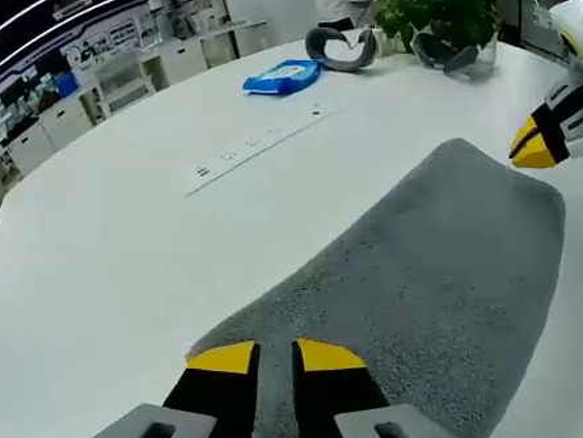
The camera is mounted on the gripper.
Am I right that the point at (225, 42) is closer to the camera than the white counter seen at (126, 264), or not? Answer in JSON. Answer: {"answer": false}
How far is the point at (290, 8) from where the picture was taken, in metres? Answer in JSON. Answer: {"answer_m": 2.388}
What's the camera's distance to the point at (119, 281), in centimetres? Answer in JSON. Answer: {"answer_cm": 23.4}
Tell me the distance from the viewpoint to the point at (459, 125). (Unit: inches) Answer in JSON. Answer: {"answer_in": 13.9}
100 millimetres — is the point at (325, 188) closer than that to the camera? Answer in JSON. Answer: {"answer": false}
